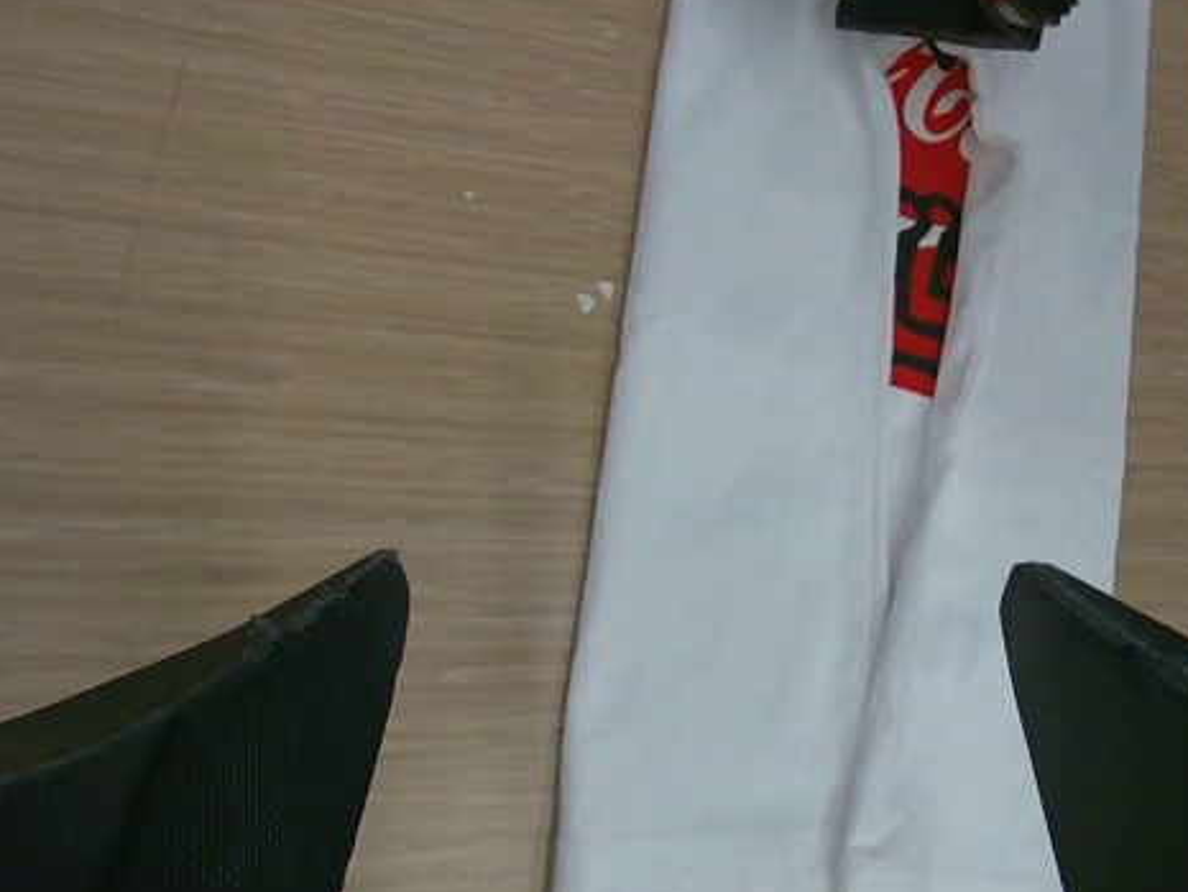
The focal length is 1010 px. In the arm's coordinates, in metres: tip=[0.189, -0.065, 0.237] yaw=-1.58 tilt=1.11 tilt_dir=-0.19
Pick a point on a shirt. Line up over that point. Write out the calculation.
Shirt: at (785, 586)
Spot straight below the gripper: (495, 635)
Gap right in the picture ~ 0.113 m
Gap up in the picture ~ 0.021 m
Picture right, in the arm's axes = (cos(yaw), sin(yaw)) = (cos(-1.58), sin(-1.58)) = (-0.009, -1.000)
Picture up, in the arm's axes = (-sin(yaw), cos(yaw)) = (1.000, -0.009)
Move = gap right * picture right + gap up * picture up = 0.113 * (-0.009, -1.000) + 0.021 * (1.000, -0.009) = (0.020, -0.113) m
Goal = tip + move = (0.189, -0.065) + (0.020, -0.113) = (0.209, -0.178) m
Distance to move = sqrt(0.020**2 + (-0.113)**2) = 0.115 m
Already lined up (within 0.02 m)? 0.115 >= 0.02, so no
